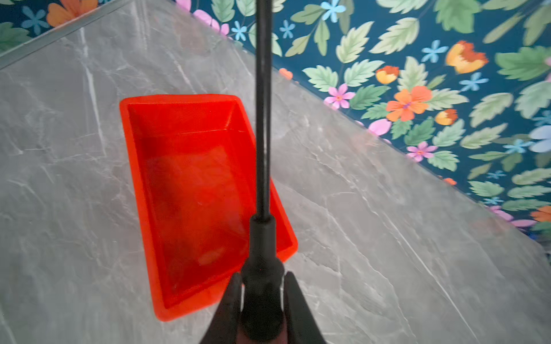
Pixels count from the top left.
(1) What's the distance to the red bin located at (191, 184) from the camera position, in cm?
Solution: 23.9
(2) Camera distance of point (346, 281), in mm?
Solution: 267
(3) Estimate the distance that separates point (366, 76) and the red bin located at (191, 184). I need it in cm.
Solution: 38.2
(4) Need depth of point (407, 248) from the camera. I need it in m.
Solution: 0.336
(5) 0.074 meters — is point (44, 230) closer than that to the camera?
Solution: No.
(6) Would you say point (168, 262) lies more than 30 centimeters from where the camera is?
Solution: No.
